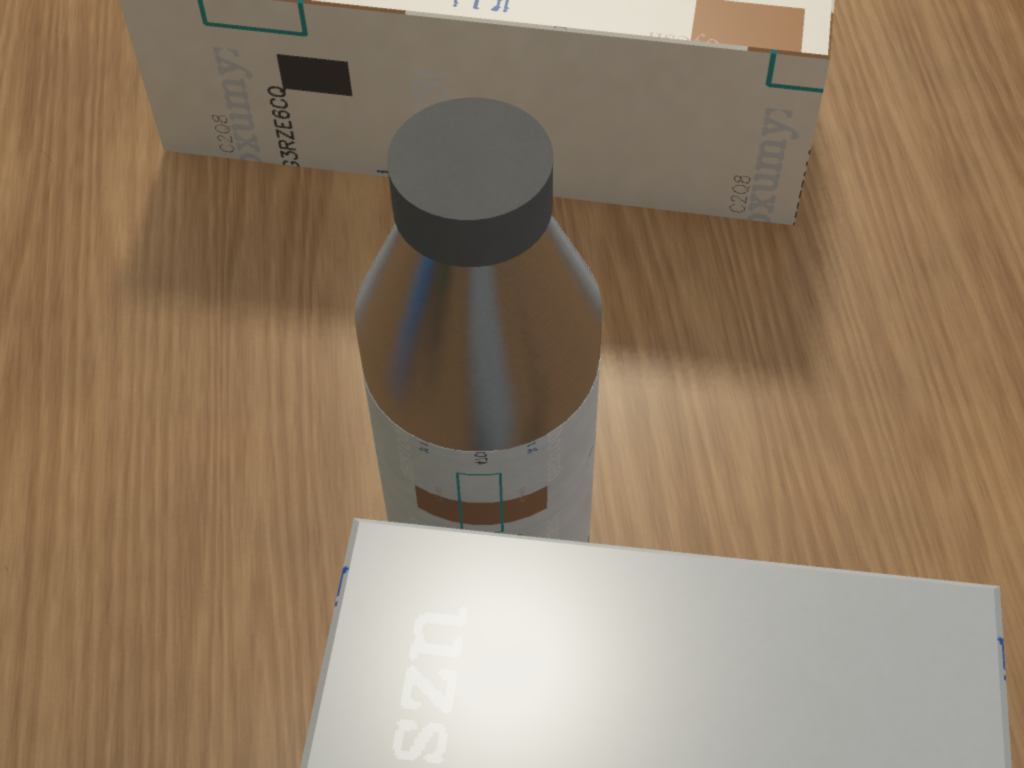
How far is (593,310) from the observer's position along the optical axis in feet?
0.976

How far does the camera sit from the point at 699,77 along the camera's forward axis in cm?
40.5

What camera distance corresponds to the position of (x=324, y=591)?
0.381 m

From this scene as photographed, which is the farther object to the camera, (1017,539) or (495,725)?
(1017,539)

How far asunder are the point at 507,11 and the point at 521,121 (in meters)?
0.143

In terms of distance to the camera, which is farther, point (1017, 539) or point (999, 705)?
point (1017, 539)

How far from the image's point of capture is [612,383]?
41.6cm

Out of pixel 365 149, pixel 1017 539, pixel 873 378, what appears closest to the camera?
pixel 1017 539

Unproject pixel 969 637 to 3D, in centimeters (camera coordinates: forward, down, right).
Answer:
(13.7, 2.3, 4.2)

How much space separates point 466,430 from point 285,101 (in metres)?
0.183

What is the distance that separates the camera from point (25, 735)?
36.0cm

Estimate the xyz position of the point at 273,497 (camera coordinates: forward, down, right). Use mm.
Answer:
(397, 30, -64)

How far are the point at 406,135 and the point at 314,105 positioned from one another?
0.179 m

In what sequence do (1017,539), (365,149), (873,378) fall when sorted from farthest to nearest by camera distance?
(365,149)
(873,378)
(1017,539)

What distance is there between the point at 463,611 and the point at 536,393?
0.499 feet

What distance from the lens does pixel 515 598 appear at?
0.140 m

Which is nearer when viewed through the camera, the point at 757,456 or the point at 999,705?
the point at 999,705

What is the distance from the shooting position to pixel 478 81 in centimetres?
42.1

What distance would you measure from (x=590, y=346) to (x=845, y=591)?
6.28 inches

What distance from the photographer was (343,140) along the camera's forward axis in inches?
17.74

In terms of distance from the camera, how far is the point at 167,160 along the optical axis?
1.534 feet

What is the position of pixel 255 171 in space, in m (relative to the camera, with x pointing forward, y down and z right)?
(0.464, -0.067, -0.080)

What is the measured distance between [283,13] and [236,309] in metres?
0.086
